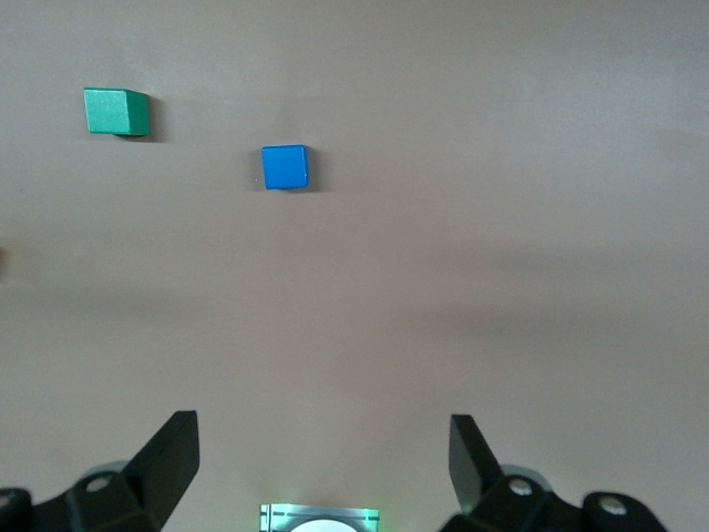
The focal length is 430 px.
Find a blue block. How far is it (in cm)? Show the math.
Pixel: (286, 172)
Endpoints: (284, 145), (287, 188)
Span in the image = √((287 - 284)² + (188 - 145)²) = 43 px
Actual span ≈ 5.1 cm
Distance = focal length × actual span / span in the image = 430 × 5.1 / 43 = 51.0 cm
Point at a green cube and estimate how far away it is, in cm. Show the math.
Pixel: (116, 111)
Endpoints: (116, 89), (116, 134)
Span in the image = 134 - 89 = 45 px
Actual span ≈ 5.0 cm
Distance = focal length × actual span / span in the image = 430 × 5.0 / 45 = 47.8 cm
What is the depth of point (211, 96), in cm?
53.1
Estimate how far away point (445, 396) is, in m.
0.649
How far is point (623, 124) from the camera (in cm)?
54.6
